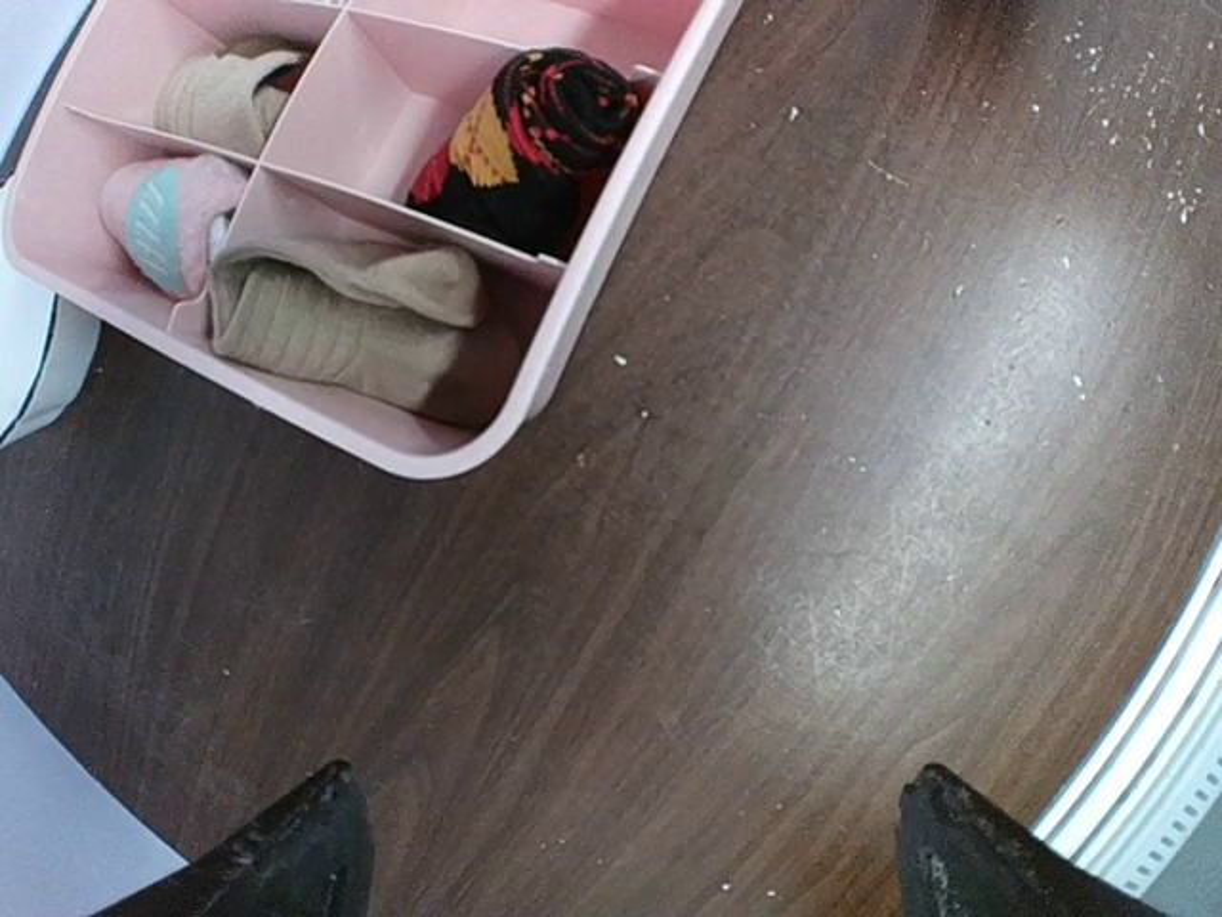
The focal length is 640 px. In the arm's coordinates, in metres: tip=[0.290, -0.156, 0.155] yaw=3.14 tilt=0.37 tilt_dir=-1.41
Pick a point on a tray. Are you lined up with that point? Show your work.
Tray: pixel (396, 71)
Going straight down, the gripper lands at: (659, 591)
Gap right in the picture: about -0.097 m
Gap up in the picture: about 0.200 m
Picture right, in the arm's axes = (cos(yaw), sin(yaw)) = (cos(3.14), sin(3.14)) = (-1.000, 0.002)
Picture up, in the arm's axes = (-sin(yaw), cos(yaw)) = (-0.002, -1.000)
Move = gap right * picture right + gap up * picture up = -0.097 * (-1.000, 0.002) + 0.200 * (-0.002, -1.000) = (0.097, -0.200) m
New position = tip + move = (0.290, -0.156) + (0.097, -0.200) = (0.387, -0.356) m
Distance to move = sqrt(0.097^2 + (-0.200)^2) = 0.222 m
Lined up (within 0.02 m)? 0.222 >= 0.02, so no
